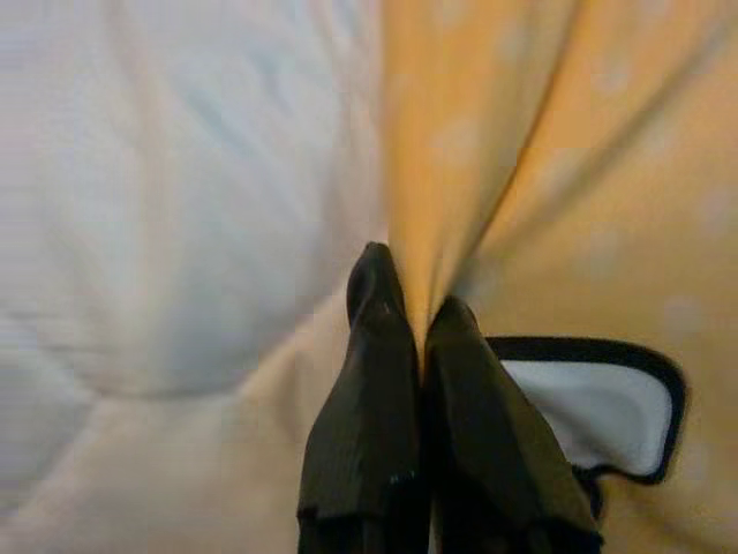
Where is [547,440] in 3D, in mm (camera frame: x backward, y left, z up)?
(-63, -24, -22)

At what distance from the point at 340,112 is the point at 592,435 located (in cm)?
9.4

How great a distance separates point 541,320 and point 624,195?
1.19 inches

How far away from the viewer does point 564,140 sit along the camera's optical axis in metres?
0.09

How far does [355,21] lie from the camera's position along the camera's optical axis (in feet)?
0.40

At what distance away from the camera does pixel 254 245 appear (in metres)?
0.12

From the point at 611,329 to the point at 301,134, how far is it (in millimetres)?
86

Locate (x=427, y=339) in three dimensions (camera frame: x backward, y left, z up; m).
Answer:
(-0.076, -0.009, -0.010)

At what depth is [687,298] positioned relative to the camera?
96 millimetres

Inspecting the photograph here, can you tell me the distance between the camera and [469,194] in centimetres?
9.0

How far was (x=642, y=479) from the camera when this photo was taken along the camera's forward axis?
0.328 ft

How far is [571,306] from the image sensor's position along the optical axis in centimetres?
9.8

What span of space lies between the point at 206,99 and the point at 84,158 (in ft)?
0.11

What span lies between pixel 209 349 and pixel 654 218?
0.339 ft

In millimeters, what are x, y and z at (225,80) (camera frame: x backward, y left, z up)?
(-126, 39, 53)

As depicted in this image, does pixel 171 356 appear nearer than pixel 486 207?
No

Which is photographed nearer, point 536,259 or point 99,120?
point 536,259

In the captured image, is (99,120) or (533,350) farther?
(99,120)

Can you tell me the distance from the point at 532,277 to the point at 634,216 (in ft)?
0.08

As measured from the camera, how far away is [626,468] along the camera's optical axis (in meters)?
0.10

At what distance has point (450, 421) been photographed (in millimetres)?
63
